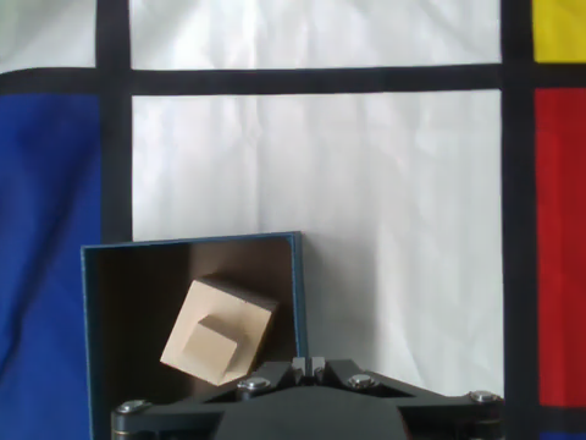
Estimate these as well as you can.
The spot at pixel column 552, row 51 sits 42.2 centimeters from the camera.
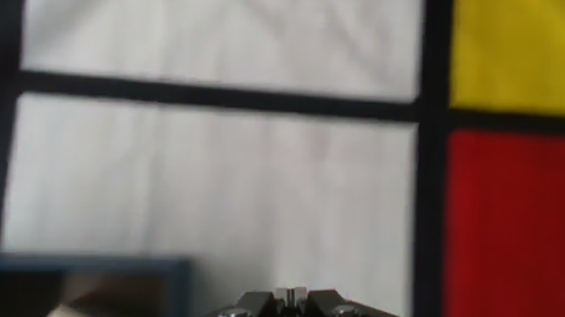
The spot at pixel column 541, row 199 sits 40.8 centimeters from the camera.
